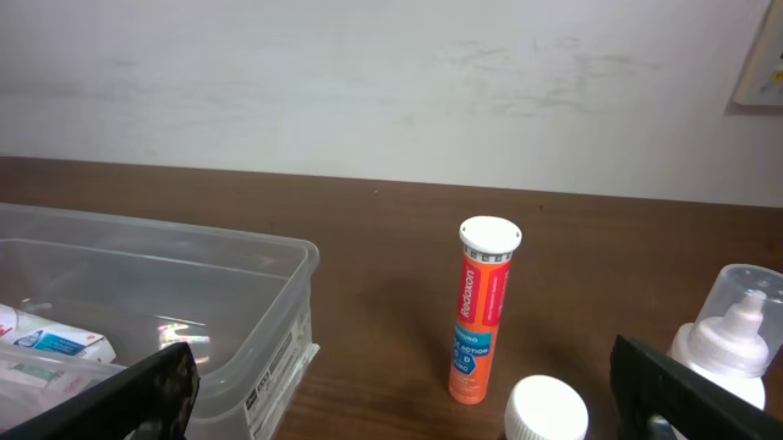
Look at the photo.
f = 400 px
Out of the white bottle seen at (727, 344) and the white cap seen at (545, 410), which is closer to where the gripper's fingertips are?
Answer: The white cap.
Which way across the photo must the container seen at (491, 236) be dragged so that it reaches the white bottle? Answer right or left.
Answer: Right.
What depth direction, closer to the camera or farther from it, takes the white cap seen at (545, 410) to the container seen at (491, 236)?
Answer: Farther.
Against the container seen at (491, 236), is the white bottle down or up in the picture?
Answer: Down.
